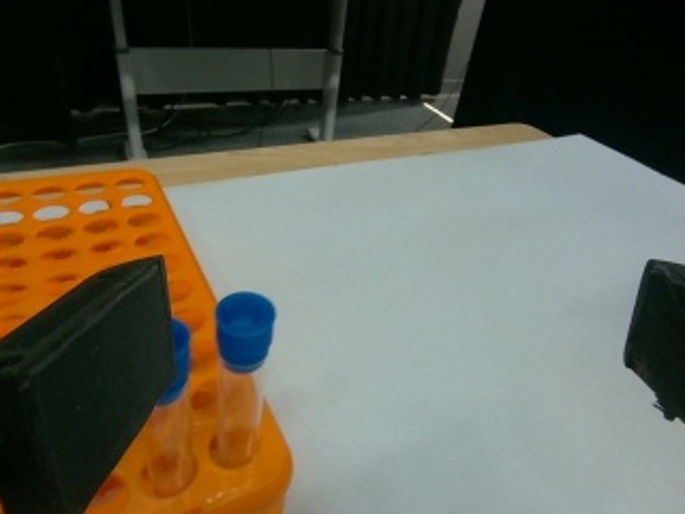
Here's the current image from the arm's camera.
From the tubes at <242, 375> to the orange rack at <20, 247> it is 176 mm.
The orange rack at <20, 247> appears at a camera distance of 238 mm.
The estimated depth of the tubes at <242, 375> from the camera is 132 mm.
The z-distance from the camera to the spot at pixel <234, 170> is 470 mm.
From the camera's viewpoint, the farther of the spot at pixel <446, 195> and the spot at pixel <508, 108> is the spot at pixel <508, 108>.
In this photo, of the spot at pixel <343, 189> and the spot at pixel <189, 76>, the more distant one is the spot at pixel <189, 76>.
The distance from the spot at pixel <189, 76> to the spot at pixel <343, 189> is 1413 mm.
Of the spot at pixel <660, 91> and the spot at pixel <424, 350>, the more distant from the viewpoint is the spot at pixel <660, 91>.
